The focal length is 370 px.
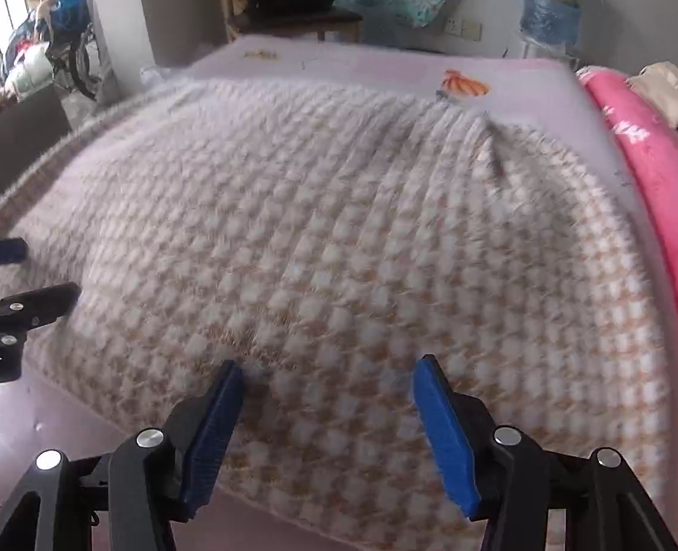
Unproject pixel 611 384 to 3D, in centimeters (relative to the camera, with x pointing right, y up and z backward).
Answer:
(11.7, -4.5, -12.3)

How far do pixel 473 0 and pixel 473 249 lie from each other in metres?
1.822

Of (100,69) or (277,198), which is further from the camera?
(100,69)

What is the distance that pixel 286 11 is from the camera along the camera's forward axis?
3.412ft

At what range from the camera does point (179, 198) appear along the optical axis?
0.568ft

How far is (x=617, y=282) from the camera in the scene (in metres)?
0.147

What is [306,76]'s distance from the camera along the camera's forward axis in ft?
1.360

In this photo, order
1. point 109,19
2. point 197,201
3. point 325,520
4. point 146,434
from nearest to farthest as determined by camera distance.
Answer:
point 146,434
point 325,520
point 197,201
point 109,19

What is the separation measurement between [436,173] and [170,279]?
0.468 feet

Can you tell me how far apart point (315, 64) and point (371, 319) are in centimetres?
43.2

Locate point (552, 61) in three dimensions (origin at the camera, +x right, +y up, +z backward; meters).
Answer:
(0.334, 0.335, -0.440)

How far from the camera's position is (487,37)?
1.433 meters

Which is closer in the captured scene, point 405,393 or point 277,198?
point 405,393

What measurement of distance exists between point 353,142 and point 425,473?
169mm

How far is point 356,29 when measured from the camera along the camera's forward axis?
104.6 cm

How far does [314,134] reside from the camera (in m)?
0.204

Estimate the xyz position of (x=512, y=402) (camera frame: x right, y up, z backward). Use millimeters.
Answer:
(65, -47, -122)

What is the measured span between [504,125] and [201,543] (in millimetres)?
301

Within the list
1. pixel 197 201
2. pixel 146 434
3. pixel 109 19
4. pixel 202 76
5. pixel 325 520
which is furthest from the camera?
pixel 109 19

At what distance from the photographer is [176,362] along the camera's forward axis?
0.128 m

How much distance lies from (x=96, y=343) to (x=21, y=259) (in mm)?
115

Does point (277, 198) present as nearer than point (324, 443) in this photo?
No

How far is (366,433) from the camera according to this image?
120 millimetres
